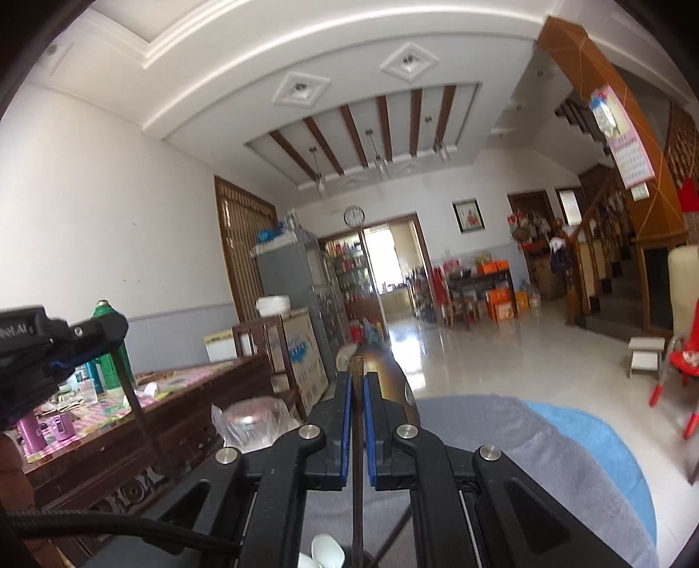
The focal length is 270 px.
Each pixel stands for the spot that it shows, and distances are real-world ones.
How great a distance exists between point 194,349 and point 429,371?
2083mm

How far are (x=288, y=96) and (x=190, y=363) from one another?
2.27 meters

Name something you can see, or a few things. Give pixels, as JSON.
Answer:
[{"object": "brown chopstick", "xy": [357, 459]}]

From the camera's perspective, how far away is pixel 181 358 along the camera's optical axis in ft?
5.26

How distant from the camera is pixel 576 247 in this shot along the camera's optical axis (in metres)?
2.02

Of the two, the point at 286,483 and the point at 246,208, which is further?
the point at 246,208

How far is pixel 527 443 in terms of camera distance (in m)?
0.35

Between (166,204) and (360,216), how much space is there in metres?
3.31

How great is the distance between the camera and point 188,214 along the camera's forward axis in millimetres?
1943

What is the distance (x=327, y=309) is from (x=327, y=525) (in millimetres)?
2980

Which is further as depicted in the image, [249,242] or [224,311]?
[249,242]

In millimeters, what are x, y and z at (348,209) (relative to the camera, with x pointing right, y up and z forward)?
(-101, 1704, 4473)

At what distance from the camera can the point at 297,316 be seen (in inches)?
94.23

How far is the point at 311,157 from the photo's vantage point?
3.05m

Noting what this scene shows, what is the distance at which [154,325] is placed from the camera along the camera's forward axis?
55.89 inches

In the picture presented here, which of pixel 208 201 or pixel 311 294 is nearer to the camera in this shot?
pixel 208 201

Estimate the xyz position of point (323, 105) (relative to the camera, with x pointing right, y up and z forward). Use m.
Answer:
(-0.278, 1.853, 1.938)

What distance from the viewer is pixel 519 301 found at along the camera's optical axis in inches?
143.97
